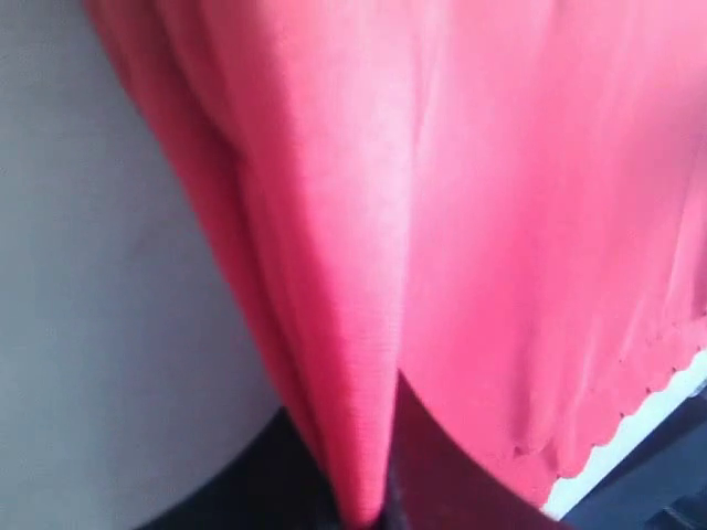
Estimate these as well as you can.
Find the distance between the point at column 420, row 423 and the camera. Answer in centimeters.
approximately 8.4 centimeters
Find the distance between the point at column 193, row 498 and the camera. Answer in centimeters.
approximately 6.3 centimeters
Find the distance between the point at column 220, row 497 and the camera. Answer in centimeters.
approximately 6.3 centimeters
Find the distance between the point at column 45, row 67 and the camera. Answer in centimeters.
approximately 10.1 centimeters
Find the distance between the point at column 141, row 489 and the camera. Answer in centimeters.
approximately 14.1 centimeters
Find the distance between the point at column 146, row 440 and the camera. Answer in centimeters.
approximately 13.8 centimeters
